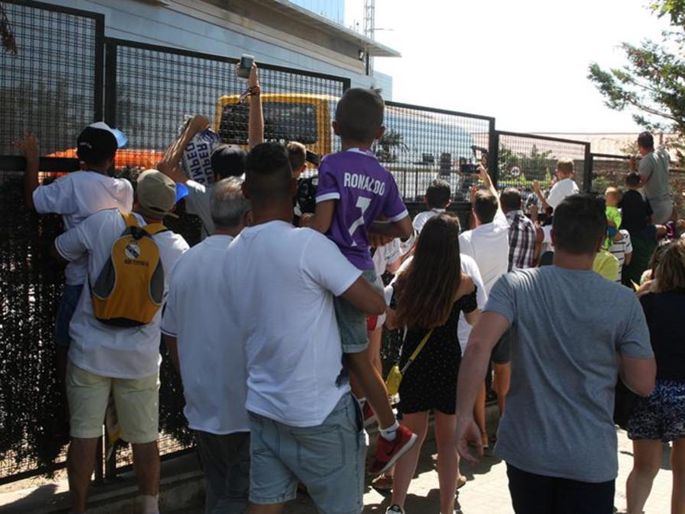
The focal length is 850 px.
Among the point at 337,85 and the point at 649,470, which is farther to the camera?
the point at 337,85

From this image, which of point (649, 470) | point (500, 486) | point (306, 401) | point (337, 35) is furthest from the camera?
point (337, 35)

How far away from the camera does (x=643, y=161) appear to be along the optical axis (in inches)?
446

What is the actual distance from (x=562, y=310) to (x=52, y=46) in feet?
11.5

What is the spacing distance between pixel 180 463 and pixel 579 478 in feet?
11.3

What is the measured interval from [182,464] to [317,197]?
2.74 m

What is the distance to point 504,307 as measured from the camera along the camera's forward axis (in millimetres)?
3749

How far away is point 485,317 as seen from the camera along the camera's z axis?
3.78 metres

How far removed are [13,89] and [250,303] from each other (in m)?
2.39

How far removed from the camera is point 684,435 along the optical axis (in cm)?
514

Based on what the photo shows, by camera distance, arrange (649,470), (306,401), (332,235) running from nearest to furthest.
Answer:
1. (306,401)
2. (332,235)
3. (649,470)

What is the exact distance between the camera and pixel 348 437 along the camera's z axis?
12.1 ft

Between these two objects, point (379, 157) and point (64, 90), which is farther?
point (379, 157)

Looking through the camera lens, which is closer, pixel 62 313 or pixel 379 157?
pixel 62 313

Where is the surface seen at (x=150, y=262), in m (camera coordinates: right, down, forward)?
(-1.10, 0.03, 4.92)

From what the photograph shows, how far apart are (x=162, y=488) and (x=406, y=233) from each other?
2.54 metres

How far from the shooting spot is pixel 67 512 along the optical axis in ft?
17.4

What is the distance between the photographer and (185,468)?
6119 mm

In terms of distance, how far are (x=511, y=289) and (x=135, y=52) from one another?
129 inches

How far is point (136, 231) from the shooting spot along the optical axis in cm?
493

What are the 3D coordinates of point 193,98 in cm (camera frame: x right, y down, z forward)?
(-106, -112, 606)

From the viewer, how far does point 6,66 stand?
506cm

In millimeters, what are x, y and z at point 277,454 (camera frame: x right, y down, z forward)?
(-280, 854, 3677)
